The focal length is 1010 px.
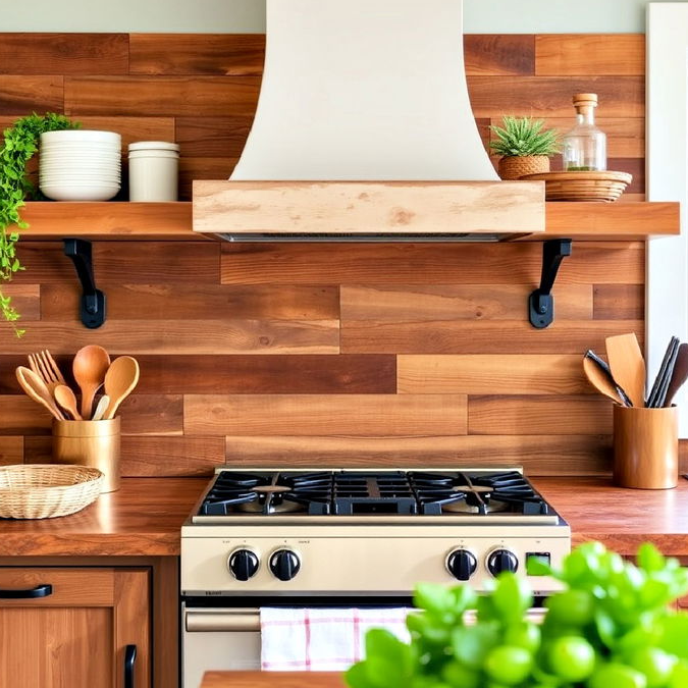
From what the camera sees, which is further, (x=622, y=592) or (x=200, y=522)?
(x=200, y=522)

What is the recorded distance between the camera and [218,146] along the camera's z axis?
261cm

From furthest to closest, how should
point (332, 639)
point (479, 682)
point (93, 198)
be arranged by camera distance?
point (93, 198) > point (332, 639) > point (479, 682)

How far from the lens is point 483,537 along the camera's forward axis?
2.03m

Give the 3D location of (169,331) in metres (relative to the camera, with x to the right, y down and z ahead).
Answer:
(-0.45, -0.03, 2.62)

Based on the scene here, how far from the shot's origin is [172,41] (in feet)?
8.51

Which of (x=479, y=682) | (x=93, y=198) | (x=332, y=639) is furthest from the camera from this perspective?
(x=93, y=198)

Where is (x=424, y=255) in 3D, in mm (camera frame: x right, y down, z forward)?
(210, -231, 2629)

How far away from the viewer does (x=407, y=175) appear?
2.23 m

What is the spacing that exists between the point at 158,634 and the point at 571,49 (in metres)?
1.75

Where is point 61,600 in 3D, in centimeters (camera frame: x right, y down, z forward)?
(-57, 52, 202)

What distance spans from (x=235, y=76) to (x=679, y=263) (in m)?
1.24

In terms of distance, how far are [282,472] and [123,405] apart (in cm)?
46

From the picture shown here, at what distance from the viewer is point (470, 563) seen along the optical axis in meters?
2.00

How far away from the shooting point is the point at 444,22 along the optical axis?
228 cm

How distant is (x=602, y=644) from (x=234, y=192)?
151cm

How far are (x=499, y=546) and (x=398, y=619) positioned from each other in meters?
0.25

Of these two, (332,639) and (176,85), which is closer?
(332,639)

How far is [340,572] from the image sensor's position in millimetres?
2011

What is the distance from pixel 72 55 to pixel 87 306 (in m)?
0.65

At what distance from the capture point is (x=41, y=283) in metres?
2.62

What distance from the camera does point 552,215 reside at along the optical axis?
2.26m
